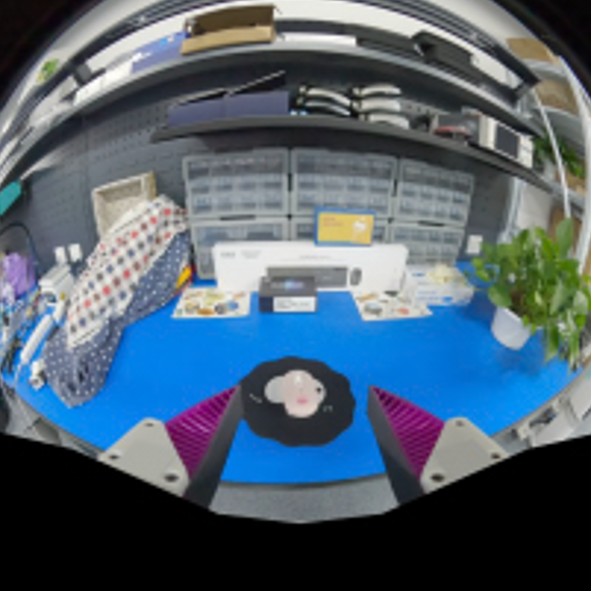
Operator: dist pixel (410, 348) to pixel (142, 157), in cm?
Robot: 102.8 centimetres
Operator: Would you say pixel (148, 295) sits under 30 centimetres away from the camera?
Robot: no
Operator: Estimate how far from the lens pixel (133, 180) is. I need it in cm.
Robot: 65.8 centimetres
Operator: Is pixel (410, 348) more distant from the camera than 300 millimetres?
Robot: yes
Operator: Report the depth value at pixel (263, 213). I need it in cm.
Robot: 68.0 centimetres
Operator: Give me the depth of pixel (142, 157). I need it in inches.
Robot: 27.3 inches
